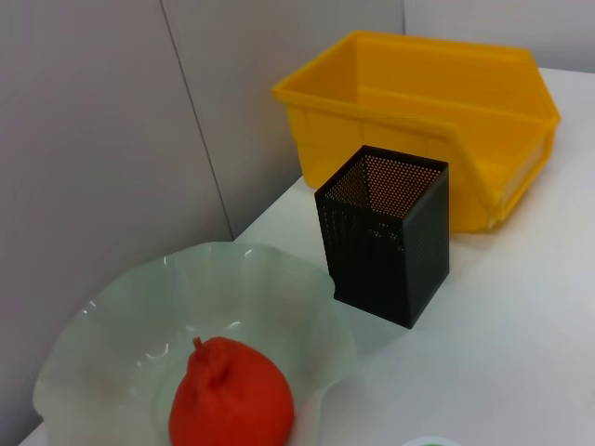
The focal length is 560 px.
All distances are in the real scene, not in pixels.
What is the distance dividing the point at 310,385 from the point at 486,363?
0.403ft

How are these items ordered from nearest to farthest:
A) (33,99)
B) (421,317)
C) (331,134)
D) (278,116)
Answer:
(33,99), (421,317), (331,134), (278,116)

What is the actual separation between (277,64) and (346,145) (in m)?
0.138

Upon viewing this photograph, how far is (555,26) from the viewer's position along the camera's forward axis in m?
0.711

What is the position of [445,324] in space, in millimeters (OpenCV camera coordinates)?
(116, 74, 426)

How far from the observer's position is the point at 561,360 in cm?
38.7

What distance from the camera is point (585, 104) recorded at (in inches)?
24.63

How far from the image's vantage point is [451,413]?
0.370 metres

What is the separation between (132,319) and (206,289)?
0.061 m

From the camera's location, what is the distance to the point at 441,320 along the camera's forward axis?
430 mm

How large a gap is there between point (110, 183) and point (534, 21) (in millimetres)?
567

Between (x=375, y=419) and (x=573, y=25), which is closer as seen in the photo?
(x=375, y=419)

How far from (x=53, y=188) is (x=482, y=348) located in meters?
0.330

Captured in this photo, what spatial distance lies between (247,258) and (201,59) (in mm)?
184

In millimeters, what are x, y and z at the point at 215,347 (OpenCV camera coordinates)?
(-47, 76, 354)

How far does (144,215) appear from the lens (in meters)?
0.493

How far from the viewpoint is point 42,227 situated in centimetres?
41.7

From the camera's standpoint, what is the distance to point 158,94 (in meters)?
0.470

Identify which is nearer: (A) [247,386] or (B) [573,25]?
(A) [247,386]

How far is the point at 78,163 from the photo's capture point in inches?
16.83

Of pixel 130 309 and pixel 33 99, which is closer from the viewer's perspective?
pixel 33 99

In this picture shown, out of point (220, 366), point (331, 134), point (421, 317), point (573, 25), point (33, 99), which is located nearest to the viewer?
point (220, 366)

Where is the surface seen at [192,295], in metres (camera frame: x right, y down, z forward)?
(-0.079, 0.056, 0.457)
